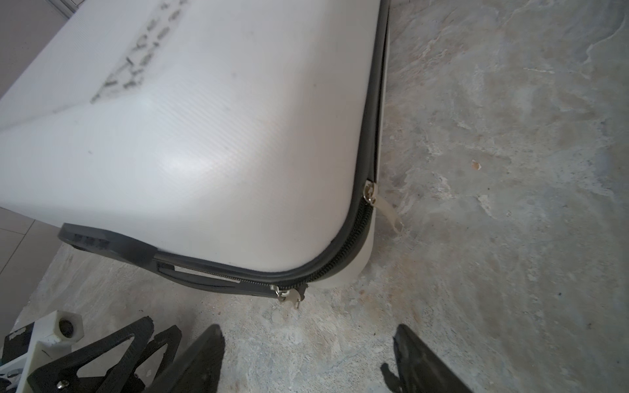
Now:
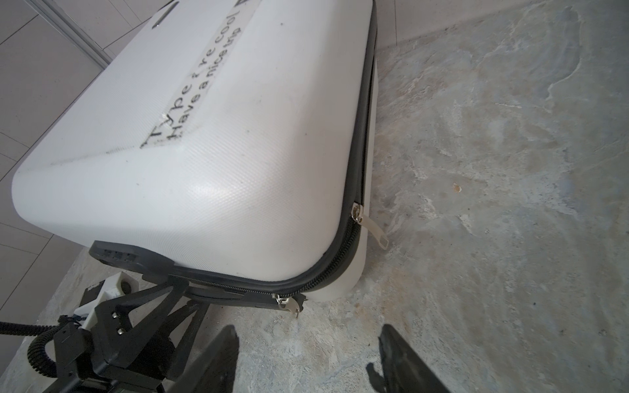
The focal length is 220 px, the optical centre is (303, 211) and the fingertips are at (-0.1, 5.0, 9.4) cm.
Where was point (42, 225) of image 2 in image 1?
[3, 204]
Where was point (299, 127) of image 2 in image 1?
[307, 76]
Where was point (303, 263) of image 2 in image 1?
[308, 252]
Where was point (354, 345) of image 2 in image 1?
[359, 334]
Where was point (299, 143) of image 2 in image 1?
[306, 98]
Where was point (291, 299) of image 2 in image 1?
[292, 291]
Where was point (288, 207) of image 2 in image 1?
[291, 185]
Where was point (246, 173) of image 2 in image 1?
[233, 135]
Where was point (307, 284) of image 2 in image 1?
[311, 275]
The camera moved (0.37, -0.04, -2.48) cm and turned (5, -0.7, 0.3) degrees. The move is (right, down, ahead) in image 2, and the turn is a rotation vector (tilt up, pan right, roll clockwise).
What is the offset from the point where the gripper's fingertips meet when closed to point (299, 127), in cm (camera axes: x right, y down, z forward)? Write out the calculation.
Same point in image 1: (307, 76)
Lens distortion: small
With the camera's turn undone = (307, 76) rotated by (-5, 0.7, -0.3) degrees = (309, 101)
Shift in y = 101 − 127 = -26 px
Pixels from centre = 101 − 211 = -110 px
Depth = (focal length × move down − pixels from centre × move ahead) ÷ shift = (220 × (-0.04) − (-110) × (-2.48)) ÷ (-26) = (-8.8 − 272.8) ÷ (-26) = -281.6 ÷ (-26) = 10.8 cm
Right of the camera ≈ -0.2 cm
Down from the camera ≈ -3.8 cm
From the fingertips = (right, down, depth) − fingertips = (-0.2, -3.8, 10.8) − (-0.1, 5.0, 9.4) = (-0.1, -8.8, 1.4) cm
Would closing now pinch that exact spot? no
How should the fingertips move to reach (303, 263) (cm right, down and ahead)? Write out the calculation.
Same point in image 1: (308, 252)
Lens distortion: small
With the camera's turn undone = (308, 252) rotated by (-5, 0.7, -0.3) degrees = (311, 272)
Shift in y = 272 − 263 = 9 px, too small to triangulate
Estimated depth ≈ 13.5 cm
Right of the camera ≈ 0.0 cm
Down from the camera ≈ 3.0 cm
From the fingertips = (right, down, depth) − fingertips = (0.0, 3.0, 13.5) − (-0.1, 5.0, 9.4) = (0.1, -2.0, 4.1) cm
Would closing now pinch that exact spot? no
